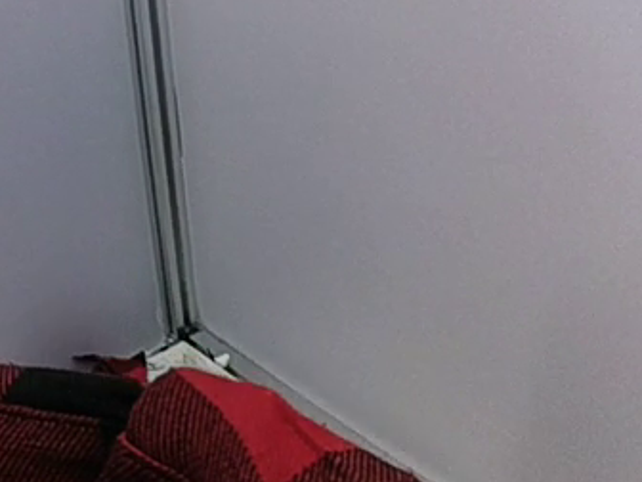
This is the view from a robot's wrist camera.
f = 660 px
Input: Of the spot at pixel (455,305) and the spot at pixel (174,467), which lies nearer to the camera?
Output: the spot at pixel (174,467)
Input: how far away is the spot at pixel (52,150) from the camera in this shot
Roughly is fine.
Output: roughly 58cm
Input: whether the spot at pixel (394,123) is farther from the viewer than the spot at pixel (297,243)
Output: no
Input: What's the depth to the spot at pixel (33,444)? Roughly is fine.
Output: roughly 9cm
